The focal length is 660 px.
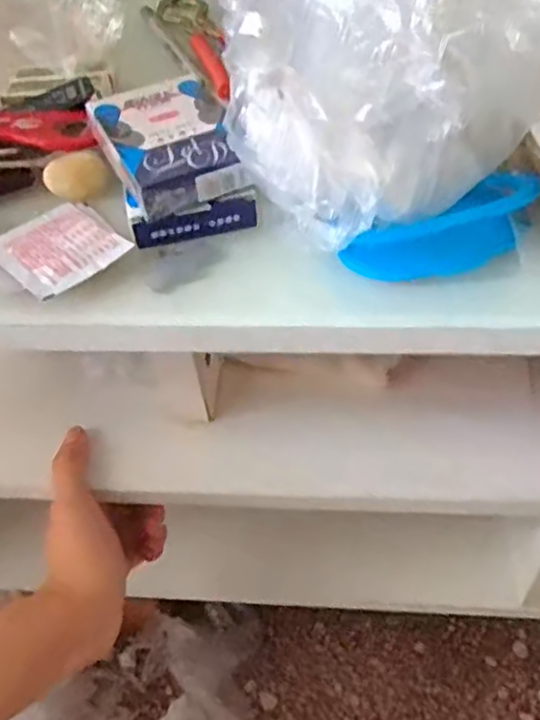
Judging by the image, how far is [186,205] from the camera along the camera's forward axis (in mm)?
295

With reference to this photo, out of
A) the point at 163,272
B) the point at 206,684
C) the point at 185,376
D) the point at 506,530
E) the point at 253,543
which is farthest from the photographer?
the point at 206,684

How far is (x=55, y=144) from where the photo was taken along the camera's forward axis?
36.0 centimetres

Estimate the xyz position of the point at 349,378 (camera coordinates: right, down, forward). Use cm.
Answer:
(5.0, 1.1, 41.6)

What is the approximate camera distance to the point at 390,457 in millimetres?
426

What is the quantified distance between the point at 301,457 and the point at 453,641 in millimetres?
354

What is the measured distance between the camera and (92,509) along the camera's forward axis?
38.5 centimetres

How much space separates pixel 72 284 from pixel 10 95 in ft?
0.610

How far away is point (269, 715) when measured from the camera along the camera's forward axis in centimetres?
62.7

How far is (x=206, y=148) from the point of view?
0.969 feet

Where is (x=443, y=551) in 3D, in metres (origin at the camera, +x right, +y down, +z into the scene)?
(0.132, 0.145, 0.506)

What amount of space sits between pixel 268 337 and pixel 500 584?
315mm

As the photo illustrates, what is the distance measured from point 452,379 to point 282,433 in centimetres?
11.2

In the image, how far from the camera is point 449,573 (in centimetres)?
50.1

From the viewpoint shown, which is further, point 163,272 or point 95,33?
point 95,33

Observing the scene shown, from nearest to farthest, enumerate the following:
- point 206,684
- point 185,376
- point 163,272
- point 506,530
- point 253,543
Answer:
point 163,272 → point 185,376 → point 506,530 → point 253,543 → point 206,684

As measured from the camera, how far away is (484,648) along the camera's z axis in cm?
65.6

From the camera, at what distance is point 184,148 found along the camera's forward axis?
0.296 metres

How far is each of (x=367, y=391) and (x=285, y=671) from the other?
369mm

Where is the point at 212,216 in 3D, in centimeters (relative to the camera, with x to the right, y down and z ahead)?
(-2.7, -6.7, 30.8)

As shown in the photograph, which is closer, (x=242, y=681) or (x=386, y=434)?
(x=386, y=434)

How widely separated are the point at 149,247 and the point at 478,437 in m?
0.236

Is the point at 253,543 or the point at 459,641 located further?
the point at 459,641
